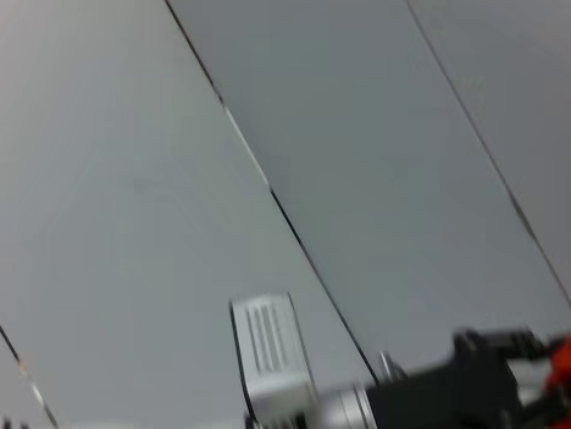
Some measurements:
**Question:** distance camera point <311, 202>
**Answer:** about 0.945 meters

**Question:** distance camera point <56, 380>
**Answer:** about 0.893 meters

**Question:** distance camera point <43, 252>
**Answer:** about 0.901 meters

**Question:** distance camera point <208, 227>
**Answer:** about 0.975 meters

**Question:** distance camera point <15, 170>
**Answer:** about 0.899 meters

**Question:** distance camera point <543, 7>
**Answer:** about 0.572 meters

